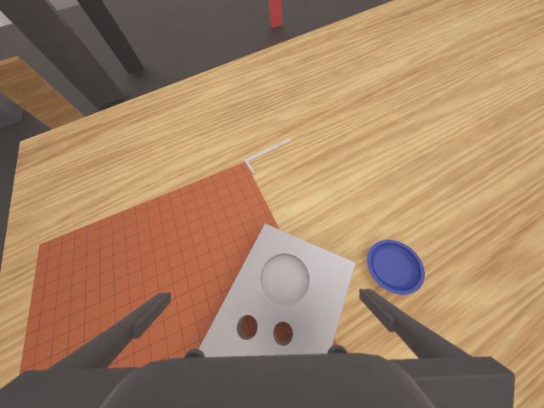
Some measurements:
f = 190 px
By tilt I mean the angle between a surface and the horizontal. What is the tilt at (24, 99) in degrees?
approximately 90 degrees

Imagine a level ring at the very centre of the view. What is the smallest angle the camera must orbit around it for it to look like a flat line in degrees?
approximately 62 degrees

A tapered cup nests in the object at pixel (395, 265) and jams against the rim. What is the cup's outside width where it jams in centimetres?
approximately 5cm

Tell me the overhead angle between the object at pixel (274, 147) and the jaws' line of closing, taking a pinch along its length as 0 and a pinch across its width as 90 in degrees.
approximately 28 degrees

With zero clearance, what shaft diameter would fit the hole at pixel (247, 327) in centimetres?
approximately 2cm

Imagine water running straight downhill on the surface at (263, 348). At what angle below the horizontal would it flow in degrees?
approximately 0 degrees

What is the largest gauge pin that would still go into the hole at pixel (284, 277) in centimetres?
approximately 5cm

